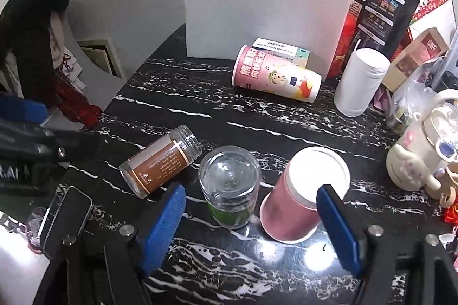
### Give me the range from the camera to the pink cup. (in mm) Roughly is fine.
173 mm

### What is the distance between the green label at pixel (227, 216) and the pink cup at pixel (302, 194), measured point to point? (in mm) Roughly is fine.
91 mm

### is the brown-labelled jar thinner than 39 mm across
No

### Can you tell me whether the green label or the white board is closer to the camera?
The green label

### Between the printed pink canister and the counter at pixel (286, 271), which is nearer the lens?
The counter

